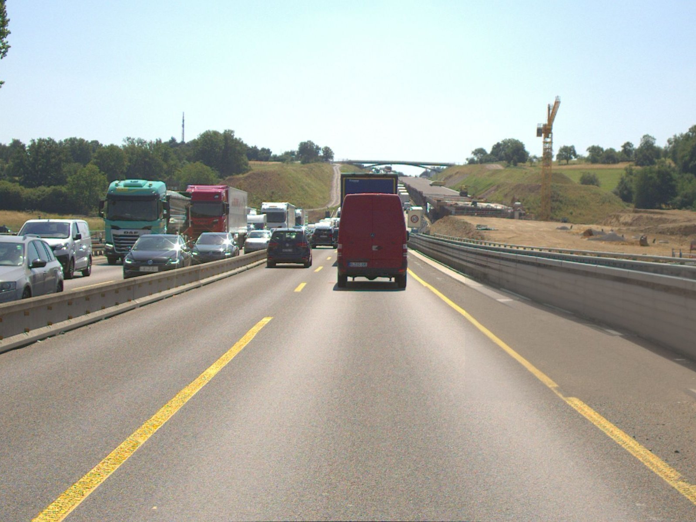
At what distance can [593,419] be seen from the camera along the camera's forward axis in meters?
12.6

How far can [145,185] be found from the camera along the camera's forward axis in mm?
65123

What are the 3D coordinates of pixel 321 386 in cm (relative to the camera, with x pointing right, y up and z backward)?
(-26, -126, -1499)

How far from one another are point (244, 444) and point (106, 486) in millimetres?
2033

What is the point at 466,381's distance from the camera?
15596 millimetres

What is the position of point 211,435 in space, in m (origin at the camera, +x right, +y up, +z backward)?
(-1.04, -1.32, -11.36)

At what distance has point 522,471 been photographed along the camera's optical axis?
9.82m

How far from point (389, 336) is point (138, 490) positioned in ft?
44.1

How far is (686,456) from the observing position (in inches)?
418

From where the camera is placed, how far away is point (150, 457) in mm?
10213

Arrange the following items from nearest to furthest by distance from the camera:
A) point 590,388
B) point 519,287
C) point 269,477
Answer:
point 269,477, point 590,388, point 519,287

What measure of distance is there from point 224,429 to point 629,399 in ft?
14.4

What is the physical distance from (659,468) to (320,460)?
7.52ft

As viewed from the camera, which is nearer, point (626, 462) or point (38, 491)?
point (38, 491)

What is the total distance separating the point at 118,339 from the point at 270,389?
260 inches

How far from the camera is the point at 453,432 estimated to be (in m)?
11.8

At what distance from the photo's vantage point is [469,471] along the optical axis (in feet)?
32.3

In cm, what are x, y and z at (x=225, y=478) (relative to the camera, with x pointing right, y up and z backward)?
(-77, -137, -944)

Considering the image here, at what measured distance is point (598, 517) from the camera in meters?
8.27

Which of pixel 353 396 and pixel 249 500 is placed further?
pixel 353 396

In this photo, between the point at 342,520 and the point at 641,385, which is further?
the point at 641,385

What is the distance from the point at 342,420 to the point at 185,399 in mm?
1996

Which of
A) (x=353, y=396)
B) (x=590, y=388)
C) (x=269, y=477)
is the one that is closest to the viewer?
(x=269, y=477)
